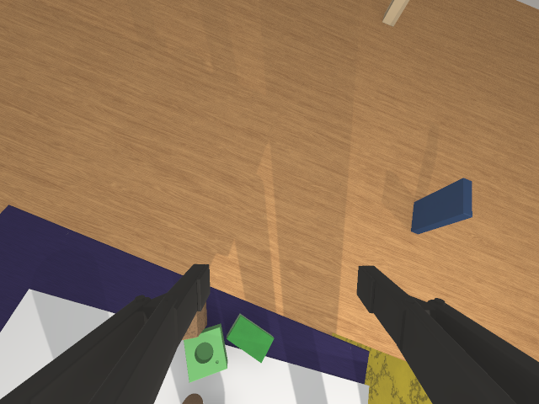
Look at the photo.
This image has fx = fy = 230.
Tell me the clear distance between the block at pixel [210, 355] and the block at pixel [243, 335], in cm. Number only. 0.7
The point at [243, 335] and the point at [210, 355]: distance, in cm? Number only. 6.7
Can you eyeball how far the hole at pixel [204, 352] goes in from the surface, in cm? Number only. 2.4
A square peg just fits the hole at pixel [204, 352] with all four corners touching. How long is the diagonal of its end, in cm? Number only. 3.1
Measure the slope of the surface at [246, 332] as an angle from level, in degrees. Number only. 0
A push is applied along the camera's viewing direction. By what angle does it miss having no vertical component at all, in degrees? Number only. 66
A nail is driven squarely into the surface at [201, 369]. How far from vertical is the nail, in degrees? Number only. 0
